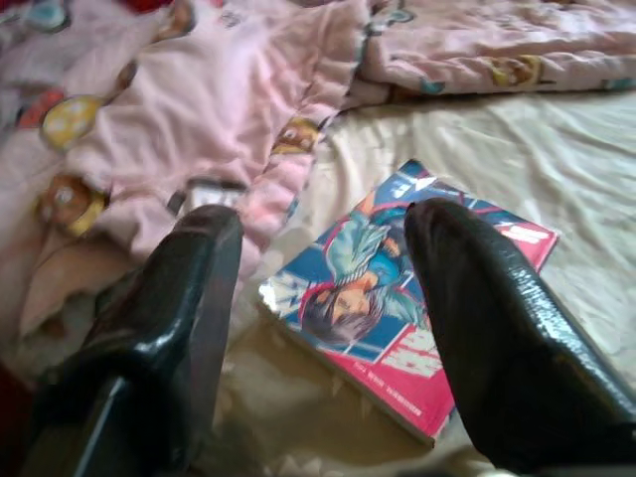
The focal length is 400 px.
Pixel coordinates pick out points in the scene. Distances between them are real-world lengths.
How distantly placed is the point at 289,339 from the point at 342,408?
2.31 inches

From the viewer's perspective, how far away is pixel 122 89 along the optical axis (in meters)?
0.39

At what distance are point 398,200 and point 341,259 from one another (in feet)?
0.30

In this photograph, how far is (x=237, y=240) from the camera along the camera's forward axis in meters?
0.10

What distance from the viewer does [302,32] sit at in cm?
52.5

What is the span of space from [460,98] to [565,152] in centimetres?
15.2

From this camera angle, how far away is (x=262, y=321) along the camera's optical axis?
0.967ft

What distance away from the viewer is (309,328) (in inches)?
10.79

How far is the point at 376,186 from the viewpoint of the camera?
408 mm

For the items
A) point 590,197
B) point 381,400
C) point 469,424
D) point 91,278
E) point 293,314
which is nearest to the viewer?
point 469,424

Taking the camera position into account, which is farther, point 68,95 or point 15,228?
point 68,95

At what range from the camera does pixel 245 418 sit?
272 millimetres

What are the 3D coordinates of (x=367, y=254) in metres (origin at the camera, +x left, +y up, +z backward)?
(-0.043, -0.017, -0.320)

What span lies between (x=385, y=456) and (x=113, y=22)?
1.902ft

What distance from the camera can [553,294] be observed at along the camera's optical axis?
6.2 centimetres

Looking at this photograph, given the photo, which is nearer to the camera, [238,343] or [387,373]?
[387,373]

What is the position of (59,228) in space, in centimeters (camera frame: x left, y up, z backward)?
(21.3, 0.5, -33.3)

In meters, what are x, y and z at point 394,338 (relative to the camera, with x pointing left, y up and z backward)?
(-0.055, -0.071, -0.270)

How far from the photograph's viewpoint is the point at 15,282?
1.109ft

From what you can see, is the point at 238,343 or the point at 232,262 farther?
the point at 238,343

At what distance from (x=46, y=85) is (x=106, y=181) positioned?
0.688ft

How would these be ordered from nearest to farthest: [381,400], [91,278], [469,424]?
[469,424] → [381,400] → [91,278]

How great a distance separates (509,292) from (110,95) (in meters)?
0.43
